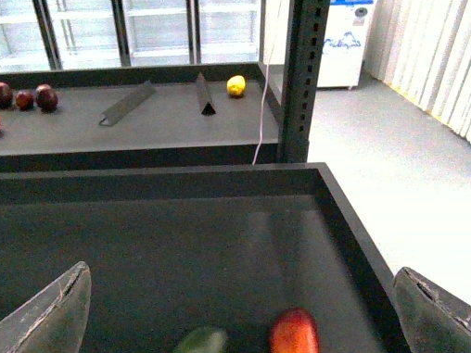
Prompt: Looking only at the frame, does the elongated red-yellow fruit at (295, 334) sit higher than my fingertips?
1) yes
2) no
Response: 2

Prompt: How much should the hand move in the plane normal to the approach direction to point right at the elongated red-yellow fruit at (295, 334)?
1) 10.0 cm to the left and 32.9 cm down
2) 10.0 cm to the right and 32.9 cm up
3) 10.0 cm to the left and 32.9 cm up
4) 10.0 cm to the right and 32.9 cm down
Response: 4

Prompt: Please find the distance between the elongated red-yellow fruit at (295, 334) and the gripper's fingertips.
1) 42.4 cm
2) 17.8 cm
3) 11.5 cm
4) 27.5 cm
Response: 1

